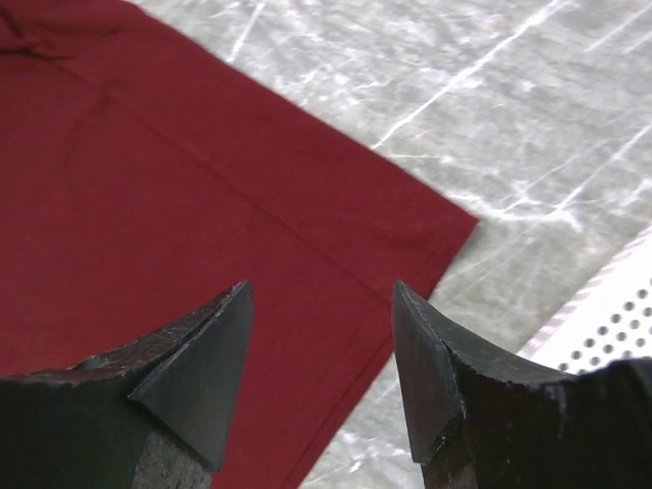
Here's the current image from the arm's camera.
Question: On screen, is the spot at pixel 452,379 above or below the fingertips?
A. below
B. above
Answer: A

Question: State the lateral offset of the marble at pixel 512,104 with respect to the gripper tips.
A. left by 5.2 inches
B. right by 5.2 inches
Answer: B

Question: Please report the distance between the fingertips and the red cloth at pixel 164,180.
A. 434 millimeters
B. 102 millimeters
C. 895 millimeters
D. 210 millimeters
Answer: D

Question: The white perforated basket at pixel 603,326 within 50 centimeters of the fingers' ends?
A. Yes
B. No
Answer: A

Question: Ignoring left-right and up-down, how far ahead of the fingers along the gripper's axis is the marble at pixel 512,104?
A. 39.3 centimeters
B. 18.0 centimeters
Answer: B

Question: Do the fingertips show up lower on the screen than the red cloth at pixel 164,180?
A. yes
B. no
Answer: A

